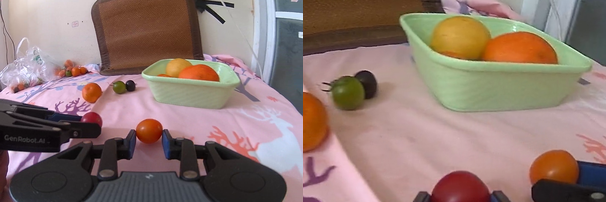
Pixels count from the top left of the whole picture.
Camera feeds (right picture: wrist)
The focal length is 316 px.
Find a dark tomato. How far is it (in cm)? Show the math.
Location: (367, 83)
Edges: (361, 70), (375, 96)
Apparent span = sqrt((375 - 361)^2 + (96 - 70)^2) = 30 px
True span: about 2.6 cm
Depth = focal length * true span / apparent span = 316 * 2.6 / 30 = 27.4 cm
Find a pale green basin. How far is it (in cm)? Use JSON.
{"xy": [499, 84], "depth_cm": 26.4}
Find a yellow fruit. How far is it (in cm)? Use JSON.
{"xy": [461, 37], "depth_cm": 30.4}
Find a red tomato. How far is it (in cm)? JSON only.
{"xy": [461, 198], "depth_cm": 14.0}
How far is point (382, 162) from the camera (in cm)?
20.6
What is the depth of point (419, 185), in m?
0.20
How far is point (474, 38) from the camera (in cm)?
30.6
